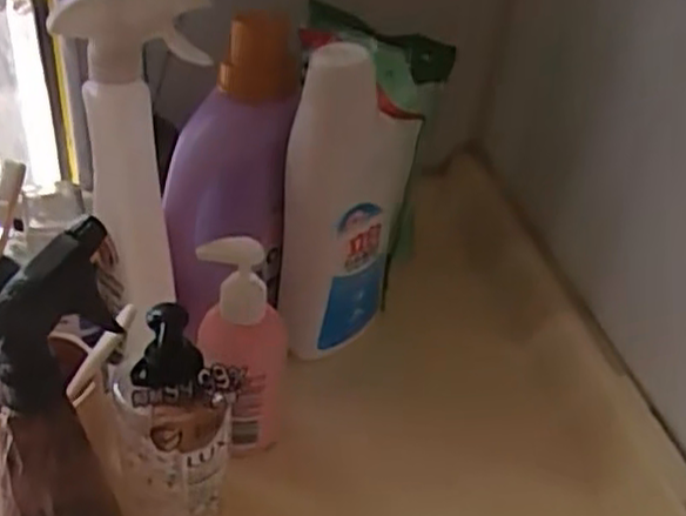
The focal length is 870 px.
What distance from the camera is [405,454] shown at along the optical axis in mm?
657

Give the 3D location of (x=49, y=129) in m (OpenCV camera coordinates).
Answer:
(-0.335, -0.147, 0.980)

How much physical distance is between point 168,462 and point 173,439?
22mm

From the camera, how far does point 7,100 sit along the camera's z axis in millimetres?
961

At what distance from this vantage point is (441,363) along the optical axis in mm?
722

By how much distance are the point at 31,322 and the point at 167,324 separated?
117 millimetres

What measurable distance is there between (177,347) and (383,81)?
0.885 feet

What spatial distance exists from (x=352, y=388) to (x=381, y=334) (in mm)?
66

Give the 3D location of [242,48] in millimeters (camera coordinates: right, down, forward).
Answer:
(-70, -144, 612)

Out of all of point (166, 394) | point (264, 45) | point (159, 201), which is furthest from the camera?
point (264, 45)

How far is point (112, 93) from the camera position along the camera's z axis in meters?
0.523

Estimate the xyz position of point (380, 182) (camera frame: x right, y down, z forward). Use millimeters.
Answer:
(25, -51, 618)

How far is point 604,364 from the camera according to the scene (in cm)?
67.3

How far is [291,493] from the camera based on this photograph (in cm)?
59.9

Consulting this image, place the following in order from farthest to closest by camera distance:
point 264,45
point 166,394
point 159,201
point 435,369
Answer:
point 435,369 → point 264,45 → point 159,201 → point 166,394

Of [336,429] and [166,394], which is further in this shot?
[336,429]

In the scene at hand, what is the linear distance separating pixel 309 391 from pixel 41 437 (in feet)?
0.961

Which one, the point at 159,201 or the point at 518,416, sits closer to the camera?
the point at 159,201

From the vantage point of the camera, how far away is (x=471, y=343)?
730 millimetres

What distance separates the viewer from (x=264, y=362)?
0.582 metres

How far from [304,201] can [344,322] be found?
0.108 meters

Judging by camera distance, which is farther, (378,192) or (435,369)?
(435,369)

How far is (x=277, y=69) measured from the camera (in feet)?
2.112
